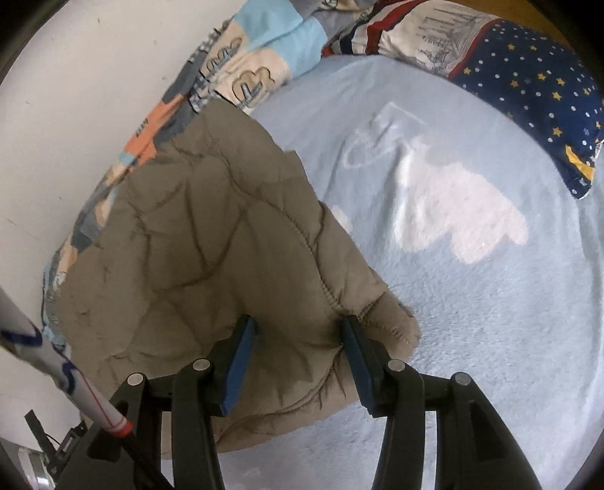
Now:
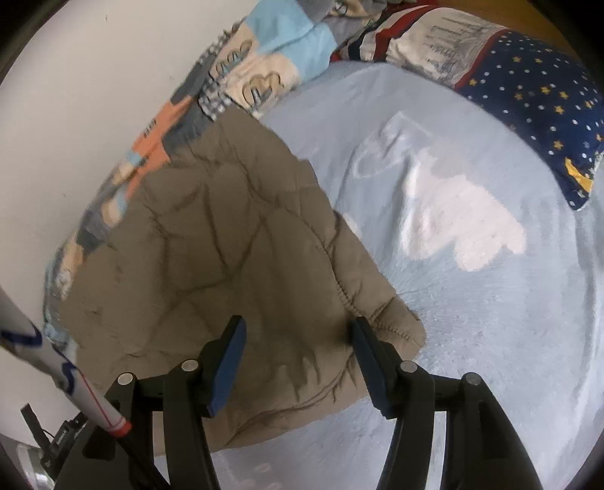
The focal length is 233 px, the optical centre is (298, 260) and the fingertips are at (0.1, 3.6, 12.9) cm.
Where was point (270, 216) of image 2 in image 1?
[250, 210]
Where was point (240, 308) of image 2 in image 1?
[220, 306]
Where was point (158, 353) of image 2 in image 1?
[139, 354]
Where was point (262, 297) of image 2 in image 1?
[243, 296]
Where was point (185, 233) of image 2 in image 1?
[167, 229]
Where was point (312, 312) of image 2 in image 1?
[296, 311]
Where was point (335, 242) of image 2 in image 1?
[319, 238]
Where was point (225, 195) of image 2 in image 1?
[206, 189]
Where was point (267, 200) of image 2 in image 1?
[248, 193]
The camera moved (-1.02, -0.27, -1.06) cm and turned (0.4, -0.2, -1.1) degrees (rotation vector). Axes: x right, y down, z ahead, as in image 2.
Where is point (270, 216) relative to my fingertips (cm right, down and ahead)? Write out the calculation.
Same point in image 1: (250, 210)
Lens distortion: small
Corrected for the turn = (250, 210) rotated by (-0.4, 0.2, 1.1) degrees = (252, 211)
Shift in x = 252 - 270 = -18 px
Pixels from centre = 252 - 298 = -46 px
Depth = (focal length * move right - pixels from centre * move ahead) / shift = (233 * (-1.02) - (-46) * (-1.06)) / (-18) = (-237.66 - 48.76) / (-18) = -286.42 / (-18) = 15.9 cm
Right of the camera = (x - centre x) * depth / focal length = (270 - 298) * 15.9 / 233 = -1.9 cm
Down from the camera = (y - centre y) * depth / focal length = (216 - 260) * 15.9 / 233 = -3.0 cm
From the fingertips = (right, down, depth) - fingertips = (-1.9, -3.0, 15.9) - (0.1, 3.6, 12.9) = (-2.0, -6.6, 3.0) cm
Between the fingers? no
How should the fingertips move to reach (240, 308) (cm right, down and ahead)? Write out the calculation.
Same point in image 1: (220, 306)
Lens distortion: too large to triangulate
Estimated depth ~ 14.1 cm
Right of the camera ~ -3.7 cm
Down from the camera ~ 3.0 cm
From the fingertips = (right, down, depth) - fingertips = (-3.7, 3.0, 14.1) - (0.1, 3.6, 12.9) = (-3.8, -0.6, 1.2) cm
Between the fingers? maybe
